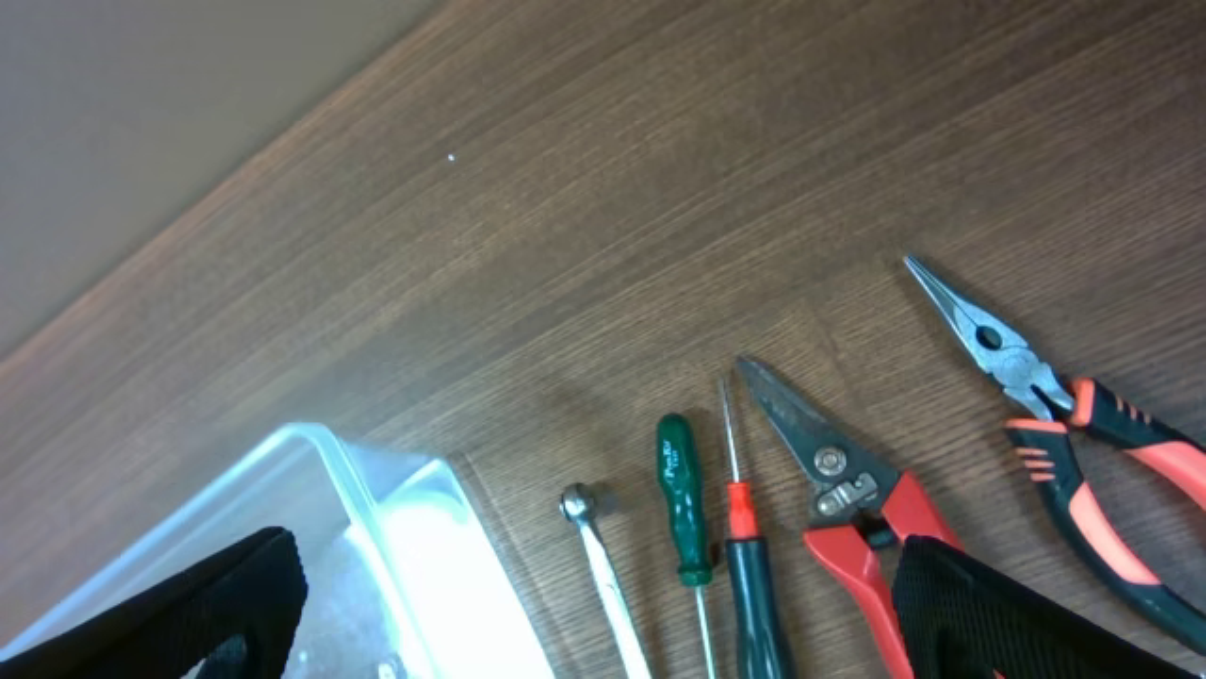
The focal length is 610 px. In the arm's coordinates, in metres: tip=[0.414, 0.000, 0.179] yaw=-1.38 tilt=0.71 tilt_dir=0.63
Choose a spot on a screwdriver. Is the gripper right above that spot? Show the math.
Screwdriver: pixel (681, 478)
Where the gripper would land: (742, 503)
Offset right in the picture ≈ -0.026 m
Offset up in the picture ≈ 0.010 m
Picture right, in the arm's axes = (cos(yaw), sin(yaw)) = (cos(-1.38), sin(-1.38)) = (0.190, -0.982)
Picture up, in the arm's axes = (-sin(yaw), cos(yaw)) = (0.982, 0.190)
Move = offset right * picture right + offset up * picture up = -0.026 * (0.190, -0.982) + 0.010 * (0.982, 0.190) = (0.005, 0.027) m
Target = tip + move = (0.414, 0.000) + (0.005, 0.027) = (0.419, 0.027) m
Distance to move = sqrt(0.005^2 + 0.027^2) = 0.027 m
Lined up (within 0.02 m)? 0.027 >= 0.02, so no
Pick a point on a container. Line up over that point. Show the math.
Container: pixel (411, 613)
Where the gripper would land: (742, 503)
Offset right in the picture ≈ -0.175 m
Offset up in the picture ≈ -0.063 m
Picture right, in the arm's axes = (cos(yaw), sin(yaw)) = (cos(-1.38), sin(-1.38)) = (0.190, -0.982)
Picture up, in the arm's axes = (-sin(yaw), cos(yaw)) = (0.982, 0.190)
Move = offset right * picture right + offset up * picture up = -0.175 * (0.190, -0.982) + (-0.063) * (0.982, 0.190) = (-0.095, 0.160) m
Target = tip + move = (0.414, 0.000) + (-0.095, 0.160) = (0.319, 0.160) m
Distance to move = sqrt((-0.095)^2 + 0.160^2) = 0.186 m
Lined up already (within 0.02 m)? 0.186 >= 0.02, so no
